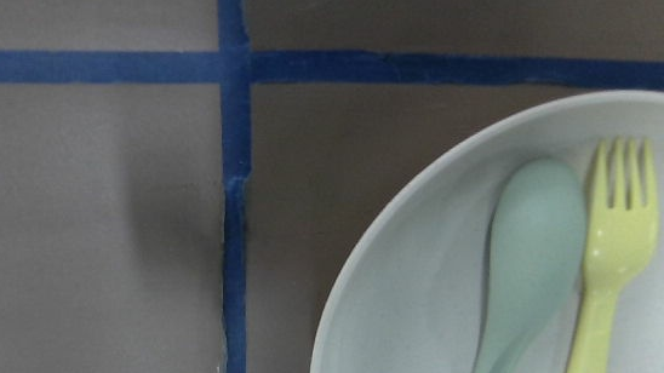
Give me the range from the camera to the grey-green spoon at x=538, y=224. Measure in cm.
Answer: 19.6 cm or so.
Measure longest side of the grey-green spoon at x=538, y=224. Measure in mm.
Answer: Somewhere around 74 mm.
